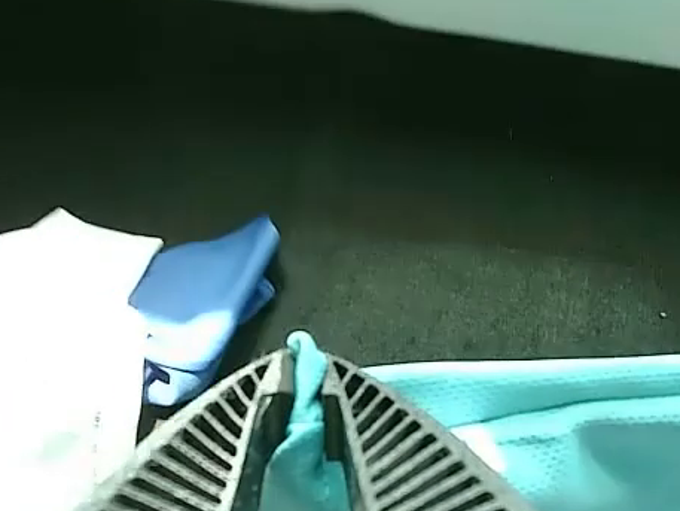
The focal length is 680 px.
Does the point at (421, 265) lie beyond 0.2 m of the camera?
yes
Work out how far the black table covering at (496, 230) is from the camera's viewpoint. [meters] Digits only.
0.454
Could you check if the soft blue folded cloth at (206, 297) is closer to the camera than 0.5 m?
yes
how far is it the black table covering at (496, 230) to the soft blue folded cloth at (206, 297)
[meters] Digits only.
0.196
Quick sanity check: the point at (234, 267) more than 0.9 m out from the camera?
no
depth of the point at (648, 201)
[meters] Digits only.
0.460
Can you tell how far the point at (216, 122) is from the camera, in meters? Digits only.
0.511
